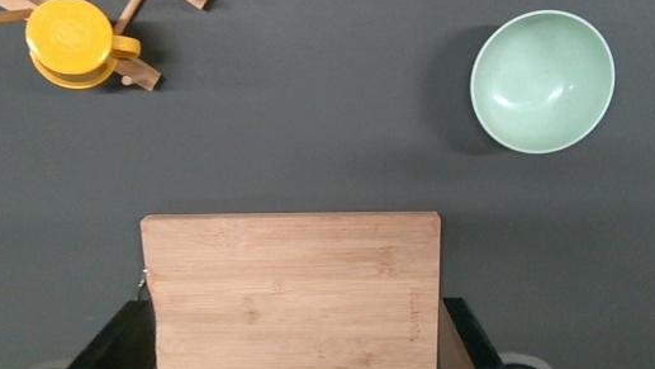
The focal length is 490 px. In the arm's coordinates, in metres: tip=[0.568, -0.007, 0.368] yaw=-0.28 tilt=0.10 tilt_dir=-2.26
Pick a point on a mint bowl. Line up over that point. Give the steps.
Mint bowl: pixel (541, 80)
Where the gripper would land: (333, 141)
Offset right in the image ≈ 0.214 m
Offset up in the image ≈ 0.064 m
Image right, in the arm's axes = (cos(yaw), sin(yaw)) = (cos(-0.28), sin(-0.28)) = (0.961, -0.276)
Image up, in the arm's axes = (-sin(yaw), cos(yaw)) = (0.276, 0.961)
Move = offset right * image right + offset up * image up = 0.214 * (0.961, -0.276) + 0.064 * (0.276, 0.961) = (0.223, 0.002) m
New position = tip + move = (0.568, -0.007) + (0.223, 0.002) = (0.791, -0.005) m
Length of the move = sqrt(0.223^2 + 0.002^2) = 0.223 m
Lined up before moving (within 0.02 m)? 0.223 >= 0.02, so no
